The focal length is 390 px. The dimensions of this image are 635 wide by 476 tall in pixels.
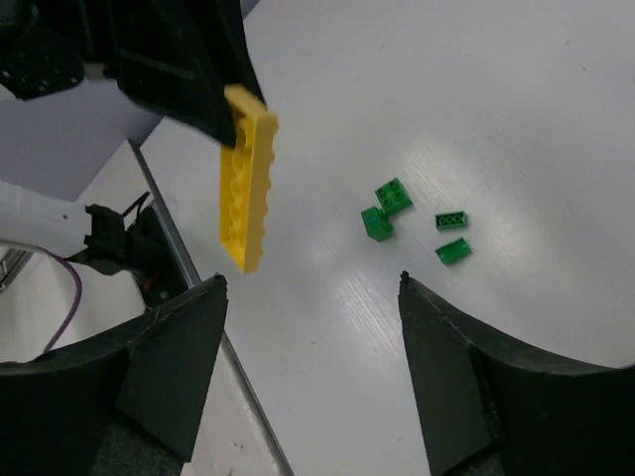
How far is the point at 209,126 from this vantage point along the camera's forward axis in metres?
0.187

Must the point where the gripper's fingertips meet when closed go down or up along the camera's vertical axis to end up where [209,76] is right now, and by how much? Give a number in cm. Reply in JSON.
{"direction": "up", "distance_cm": 9.0}

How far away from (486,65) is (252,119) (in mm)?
395

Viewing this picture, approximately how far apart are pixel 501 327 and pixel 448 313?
12.65 inches

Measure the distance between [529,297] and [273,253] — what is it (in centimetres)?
32.4

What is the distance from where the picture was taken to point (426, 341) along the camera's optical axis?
0.363 feet

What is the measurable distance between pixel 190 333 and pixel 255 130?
0.302 feet

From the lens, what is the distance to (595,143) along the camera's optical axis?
38.0 centimetres

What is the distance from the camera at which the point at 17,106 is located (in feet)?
2.175

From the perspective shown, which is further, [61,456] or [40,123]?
[40,123]

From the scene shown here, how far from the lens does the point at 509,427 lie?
0.201 feet

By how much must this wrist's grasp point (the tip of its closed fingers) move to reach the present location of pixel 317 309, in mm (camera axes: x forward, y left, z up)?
(343, 5, -75)

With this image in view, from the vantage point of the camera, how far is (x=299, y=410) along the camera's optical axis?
0.471 m

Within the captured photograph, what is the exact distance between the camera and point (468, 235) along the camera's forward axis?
42.0 centimetres

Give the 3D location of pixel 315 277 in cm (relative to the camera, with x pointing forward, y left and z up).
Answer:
(50.5, 1.3, -5.3)

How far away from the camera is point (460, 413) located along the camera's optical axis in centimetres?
8.3

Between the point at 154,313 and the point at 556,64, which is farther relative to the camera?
the point at 556,64

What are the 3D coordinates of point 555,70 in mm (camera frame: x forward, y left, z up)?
(416, -248, 178)

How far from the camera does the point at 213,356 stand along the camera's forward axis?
0.450ft

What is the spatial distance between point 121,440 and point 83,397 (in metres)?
0.018

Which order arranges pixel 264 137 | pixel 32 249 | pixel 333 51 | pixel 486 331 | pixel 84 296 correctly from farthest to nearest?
pixel 84 296, pixel 333 51, pixel 32 249, pixel 264 137, pixel 486 331

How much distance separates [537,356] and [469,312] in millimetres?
348

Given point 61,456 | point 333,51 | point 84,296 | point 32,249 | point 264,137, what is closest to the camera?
point 61,456

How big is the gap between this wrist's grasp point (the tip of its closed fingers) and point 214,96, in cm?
9.6

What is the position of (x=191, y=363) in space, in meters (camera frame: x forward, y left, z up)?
(0.114, 0.039, -0.037)

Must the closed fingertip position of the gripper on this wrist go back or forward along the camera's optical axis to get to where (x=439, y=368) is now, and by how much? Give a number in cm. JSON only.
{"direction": "back", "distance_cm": 5.1}

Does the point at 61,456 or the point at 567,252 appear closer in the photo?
the point at 61,456
